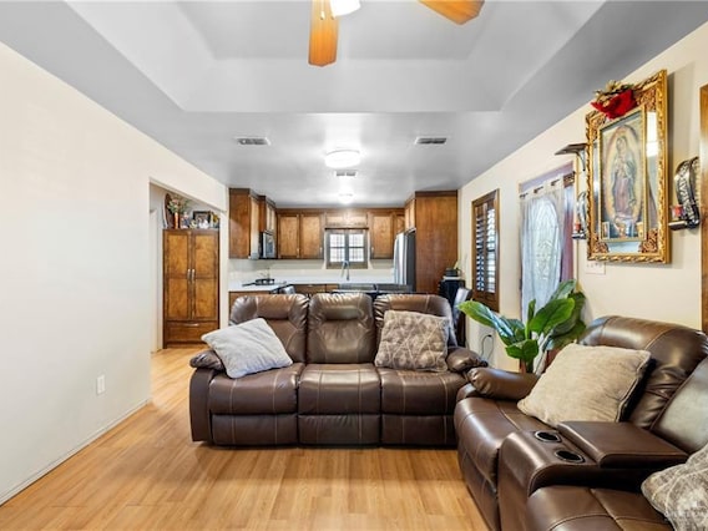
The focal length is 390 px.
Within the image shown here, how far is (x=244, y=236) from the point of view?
558 cm

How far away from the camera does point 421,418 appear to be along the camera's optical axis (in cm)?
265

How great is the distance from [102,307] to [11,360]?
31.7 inches

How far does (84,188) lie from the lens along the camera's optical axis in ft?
8.52

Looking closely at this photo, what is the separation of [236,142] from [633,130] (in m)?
2.93

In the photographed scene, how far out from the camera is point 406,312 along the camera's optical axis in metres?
3.25

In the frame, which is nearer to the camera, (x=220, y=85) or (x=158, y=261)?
(x=220, y=85)

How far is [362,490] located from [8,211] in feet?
8.07

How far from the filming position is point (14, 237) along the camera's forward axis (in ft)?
6.67

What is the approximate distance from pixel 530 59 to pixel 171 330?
5.44 metres

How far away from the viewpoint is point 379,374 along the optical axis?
2.81 meters

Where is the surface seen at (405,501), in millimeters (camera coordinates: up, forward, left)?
(-1264, 2091, -274)

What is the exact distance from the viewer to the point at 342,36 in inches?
95.4

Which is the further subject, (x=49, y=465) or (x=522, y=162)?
(x=522, y=162)

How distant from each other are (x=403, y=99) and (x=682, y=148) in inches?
63.7

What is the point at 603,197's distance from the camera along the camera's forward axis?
8.19 ft

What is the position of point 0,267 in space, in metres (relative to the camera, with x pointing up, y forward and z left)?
(-0.01, 1.95, 1.85)

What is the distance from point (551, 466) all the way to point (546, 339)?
1.72 metres

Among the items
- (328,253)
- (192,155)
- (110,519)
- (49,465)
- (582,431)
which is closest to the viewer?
(582,431)

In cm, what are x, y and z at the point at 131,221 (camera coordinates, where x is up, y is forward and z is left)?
(37, 316, 186)

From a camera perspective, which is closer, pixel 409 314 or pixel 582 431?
pixel 582 431

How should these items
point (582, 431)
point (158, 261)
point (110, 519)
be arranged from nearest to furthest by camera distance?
1. point (582, 431)
2. point (110, 519)
3. point (158, 261)

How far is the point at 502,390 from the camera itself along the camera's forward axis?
2280 mm
